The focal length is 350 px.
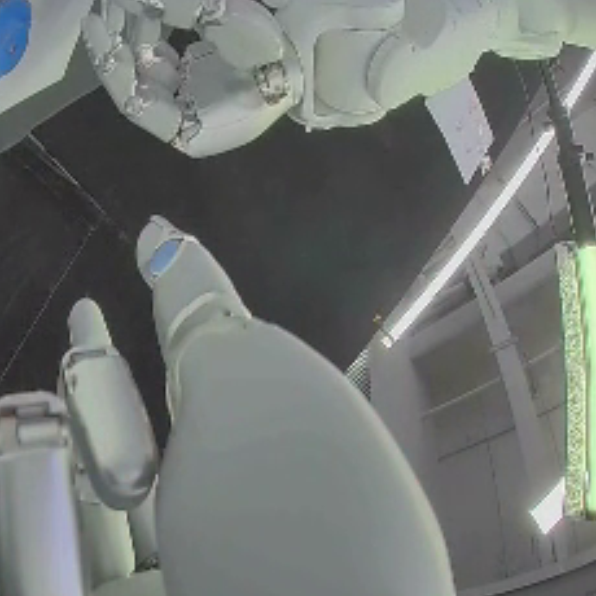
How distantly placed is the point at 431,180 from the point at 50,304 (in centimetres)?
125.4

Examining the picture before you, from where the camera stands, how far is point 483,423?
2.749m

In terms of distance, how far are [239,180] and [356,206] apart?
0.395 m

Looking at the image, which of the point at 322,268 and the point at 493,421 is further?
the point at 493,421

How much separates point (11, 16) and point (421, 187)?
1260mm

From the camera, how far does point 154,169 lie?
0.930 m

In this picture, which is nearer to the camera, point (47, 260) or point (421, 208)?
point (47, 260)

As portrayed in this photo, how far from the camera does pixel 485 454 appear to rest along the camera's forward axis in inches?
104.82

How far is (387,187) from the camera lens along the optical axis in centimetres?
120.2

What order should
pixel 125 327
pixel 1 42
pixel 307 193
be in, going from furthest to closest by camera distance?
pixel 307 193
pixel 125 327
pixel 1 42

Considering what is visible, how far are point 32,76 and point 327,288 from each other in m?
1.037

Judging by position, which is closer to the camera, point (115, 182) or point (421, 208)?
point (115, 182)

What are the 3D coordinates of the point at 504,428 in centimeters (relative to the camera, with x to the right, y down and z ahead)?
(172.6, 76.9, 262.3)

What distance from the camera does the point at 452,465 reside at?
280.4 centimetres

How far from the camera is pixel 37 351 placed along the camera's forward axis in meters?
0.654

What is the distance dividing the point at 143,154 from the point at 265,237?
0.418 m

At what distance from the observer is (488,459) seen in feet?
8.636

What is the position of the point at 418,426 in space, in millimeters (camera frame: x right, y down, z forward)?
(1080, 848, 2959)

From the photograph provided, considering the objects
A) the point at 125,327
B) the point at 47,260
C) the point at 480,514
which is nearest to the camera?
the point at 47,260

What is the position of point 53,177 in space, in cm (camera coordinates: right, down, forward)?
(-62.9, -28.5, 76.7)

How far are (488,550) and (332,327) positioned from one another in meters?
2.269

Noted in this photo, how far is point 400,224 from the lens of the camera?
1.252 metres

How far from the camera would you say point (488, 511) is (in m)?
2.462
